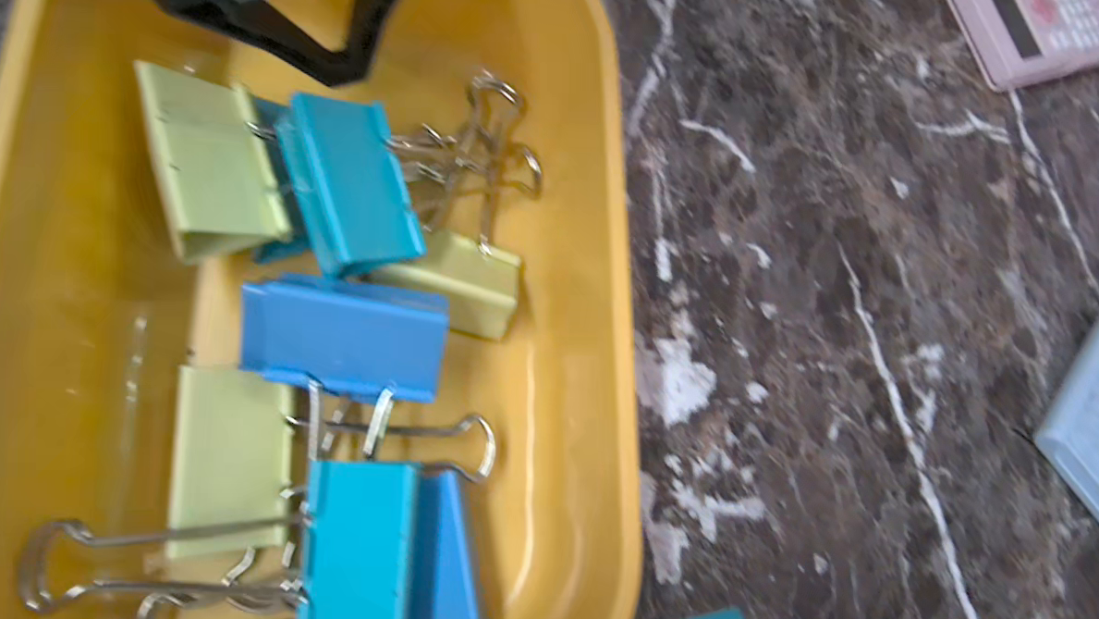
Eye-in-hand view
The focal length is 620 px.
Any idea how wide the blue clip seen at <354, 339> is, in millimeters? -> 33
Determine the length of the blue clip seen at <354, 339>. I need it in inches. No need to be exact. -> 2
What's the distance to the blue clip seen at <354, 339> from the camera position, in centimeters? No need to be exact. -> 19
